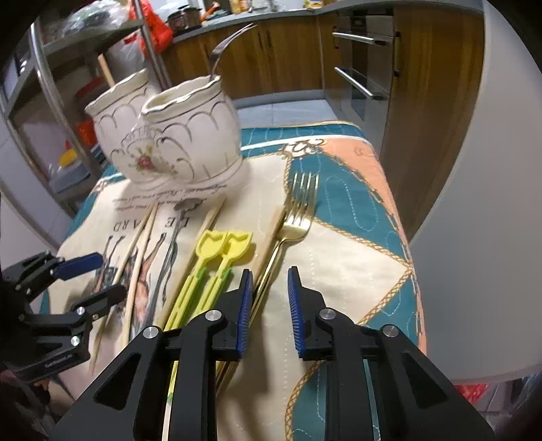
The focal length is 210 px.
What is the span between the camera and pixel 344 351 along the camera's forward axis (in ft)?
0.190

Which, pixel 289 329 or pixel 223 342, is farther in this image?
pixel 289 329

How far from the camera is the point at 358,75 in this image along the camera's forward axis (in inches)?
26.57

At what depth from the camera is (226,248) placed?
15.4 centimetres

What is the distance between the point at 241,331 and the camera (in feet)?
0.241

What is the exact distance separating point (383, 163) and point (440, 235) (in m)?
0.498

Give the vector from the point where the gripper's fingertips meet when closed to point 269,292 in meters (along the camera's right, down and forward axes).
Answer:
(-0.003, 0.008, 0.002)

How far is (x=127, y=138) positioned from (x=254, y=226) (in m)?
0.156

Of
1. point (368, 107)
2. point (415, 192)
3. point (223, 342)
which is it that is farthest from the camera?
point (368, 107)

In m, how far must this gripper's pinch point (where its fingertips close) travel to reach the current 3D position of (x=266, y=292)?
0.010

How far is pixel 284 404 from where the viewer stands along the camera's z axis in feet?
0.284

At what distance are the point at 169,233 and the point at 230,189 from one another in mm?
72

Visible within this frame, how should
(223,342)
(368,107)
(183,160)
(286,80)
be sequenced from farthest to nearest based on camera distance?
1. (286,80)
2. (368,107)
3. (183,160)
4. (223,342)

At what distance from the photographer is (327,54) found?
1004 mm

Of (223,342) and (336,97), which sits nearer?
(223,342)

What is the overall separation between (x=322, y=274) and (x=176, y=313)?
103 millimetres

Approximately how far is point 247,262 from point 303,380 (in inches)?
3.46

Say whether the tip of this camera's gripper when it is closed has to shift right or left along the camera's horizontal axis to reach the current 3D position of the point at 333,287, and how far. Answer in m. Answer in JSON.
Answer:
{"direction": "right", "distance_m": 0.038}

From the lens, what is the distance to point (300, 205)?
0.171 metres

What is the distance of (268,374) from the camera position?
0.327 feet

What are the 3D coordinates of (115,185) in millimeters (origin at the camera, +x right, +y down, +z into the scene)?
(-238, -59, 248)

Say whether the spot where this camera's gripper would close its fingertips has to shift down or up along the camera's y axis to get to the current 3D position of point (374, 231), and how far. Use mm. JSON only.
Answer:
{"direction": "up", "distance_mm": 32}

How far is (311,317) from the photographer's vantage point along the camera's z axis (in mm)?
81

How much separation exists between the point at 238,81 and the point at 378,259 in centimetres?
167.3

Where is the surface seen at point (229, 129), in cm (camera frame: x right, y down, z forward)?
(-3.8, -8.6, 17.3)

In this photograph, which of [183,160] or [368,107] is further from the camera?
[368,107]

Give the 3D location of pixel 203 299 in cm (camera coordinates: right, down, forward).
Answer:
(-4.5, 5.0, 12.7)
